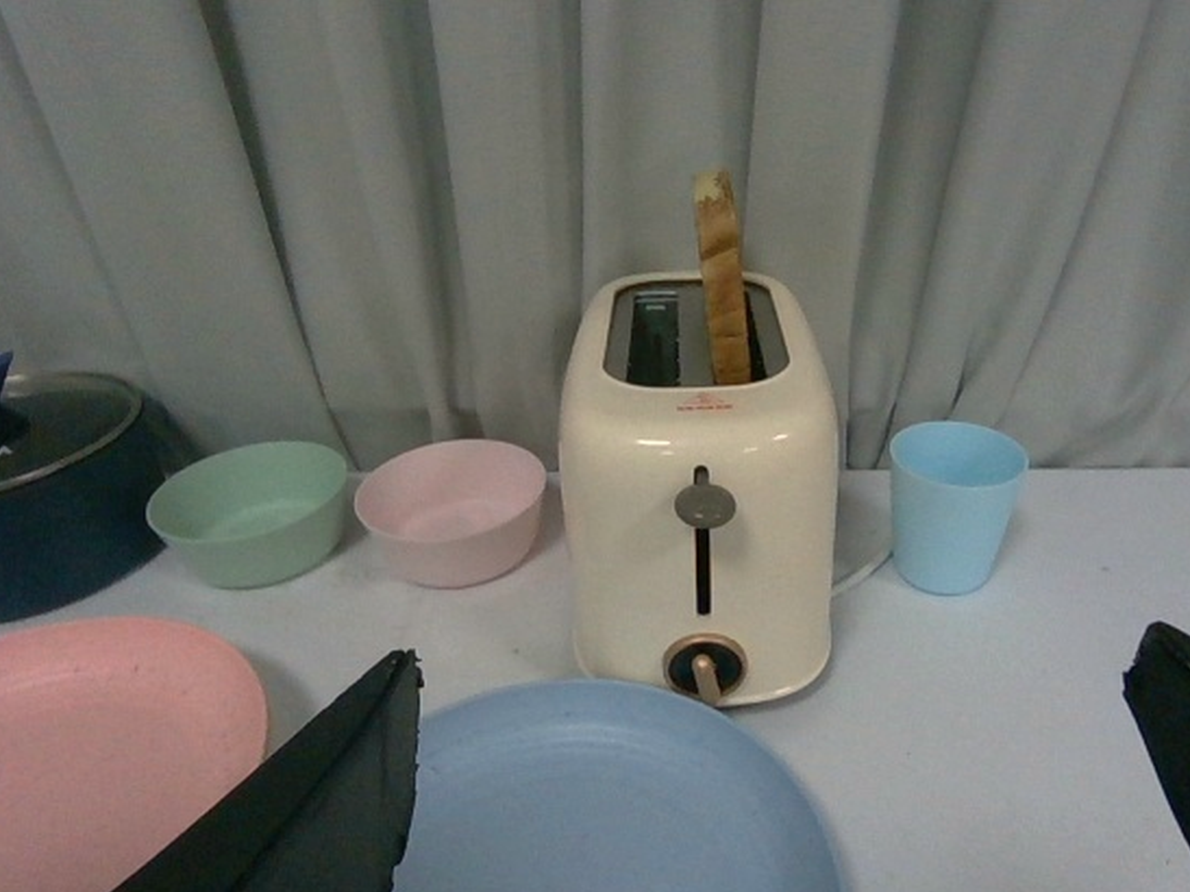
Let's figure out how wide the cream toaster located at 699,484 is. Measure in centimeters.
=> 12.1 centimeters
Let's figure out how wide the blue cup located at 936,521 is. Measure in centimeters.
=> 6.4 centimeters
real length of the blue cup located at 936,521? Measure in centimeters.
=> 10.1 centimeters
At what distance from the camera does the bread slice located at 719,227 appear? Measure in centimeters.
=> 40.2 centimeters
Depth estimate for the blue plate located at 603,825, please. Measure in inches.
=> 14.7 inches
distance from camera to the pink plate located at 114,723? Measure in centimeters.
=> 43.0 centimeters
